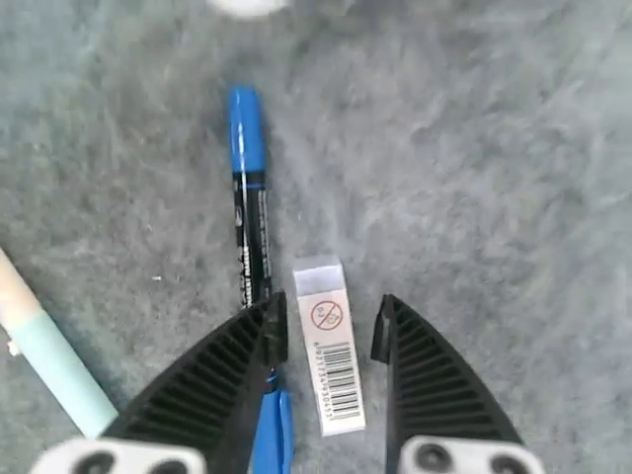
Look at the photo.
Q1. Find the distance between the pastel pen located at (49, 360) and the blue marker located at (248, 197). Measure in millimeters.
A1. About 86 mm.

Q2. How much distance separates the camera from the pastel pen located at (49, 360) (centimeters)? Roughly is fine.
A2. About 15 cm.

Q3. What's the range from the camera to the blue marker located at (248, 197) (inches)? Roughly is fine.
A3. About 6 in.

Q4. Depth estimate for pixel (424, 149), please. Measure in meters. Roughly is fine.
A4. About 0.15 m.

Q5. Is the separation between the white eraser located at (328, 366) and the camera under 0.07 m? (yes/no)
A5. No.

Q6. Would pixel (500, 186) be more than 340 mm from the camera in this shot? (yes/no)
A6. No.

